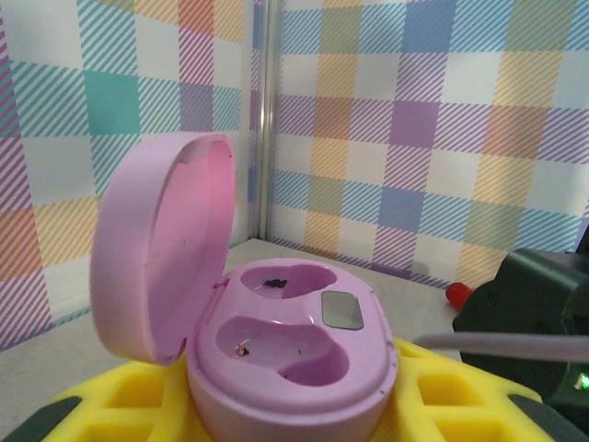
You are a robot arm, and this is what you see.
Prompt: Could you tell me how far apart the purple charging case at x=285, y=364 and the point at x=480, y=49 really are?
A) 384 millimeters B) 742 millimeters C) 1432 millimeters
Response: B

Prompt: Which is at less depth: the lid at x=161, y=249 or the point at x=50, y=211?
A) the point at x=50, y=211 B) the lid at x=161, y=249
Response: B

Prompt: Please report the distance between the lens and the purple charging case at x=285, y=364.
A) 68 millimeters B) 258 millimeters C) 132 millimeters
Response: A

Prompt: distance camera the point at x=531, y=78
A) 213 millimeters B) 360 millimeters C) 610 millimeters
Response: C

